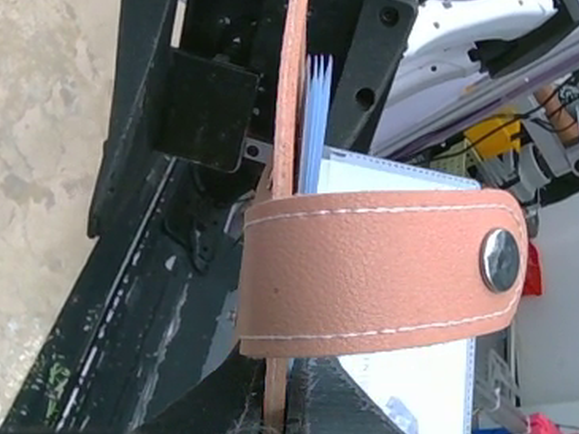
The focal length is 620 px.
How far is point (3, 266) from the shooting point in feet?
1.701

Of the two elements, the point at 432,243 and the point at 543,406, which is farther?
the point at 543,406

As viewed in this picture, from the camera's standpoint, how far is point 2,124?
1.870ft

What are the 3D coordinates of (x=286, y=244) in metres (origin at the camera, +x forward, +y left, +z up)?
(0.095, 0.000, -0.004)

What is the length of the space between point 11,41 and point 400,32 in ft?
1.645

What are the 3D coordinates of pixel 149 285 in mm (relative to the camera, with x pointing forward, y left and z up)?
(616, 137, -68)

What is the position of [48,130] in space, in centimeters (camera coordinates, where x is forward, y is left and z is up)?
(60.4, 23.0, 8.3)

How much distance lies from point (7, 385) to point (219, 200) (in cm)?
31.1

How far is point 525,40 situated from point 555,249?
332.4cm

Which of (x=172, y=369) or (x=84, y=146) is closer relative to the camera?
(x=172, y=369)

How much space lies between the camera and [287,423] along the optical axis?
0.276 ft

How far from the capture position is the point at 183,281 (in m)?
0.645

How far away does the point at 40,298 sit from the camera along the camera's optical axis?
53.1cm

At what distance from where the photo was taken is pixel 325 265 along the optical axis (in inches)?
3.62

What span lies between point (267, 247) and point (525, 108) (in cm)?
91.2

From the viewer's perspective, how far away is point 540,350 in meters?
3.249

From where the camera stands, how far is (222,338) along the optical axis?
65.5cm

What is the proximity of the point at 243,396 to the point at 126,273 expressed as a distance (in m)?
0.533

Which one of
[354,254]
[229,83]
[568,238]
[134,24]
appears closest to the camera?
[354,254]

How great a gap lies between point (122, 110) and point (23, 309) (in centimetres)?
34.5

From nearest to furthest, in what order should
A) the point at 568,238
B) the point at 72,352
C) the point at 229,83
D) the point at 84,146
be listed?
the point at 229,83, the point at 72,352, the point at 84,146, the point at 568,238

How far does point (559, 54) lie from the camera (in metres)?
0.813

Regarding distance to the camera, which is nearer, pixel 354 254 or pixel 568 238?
pixel 354 254
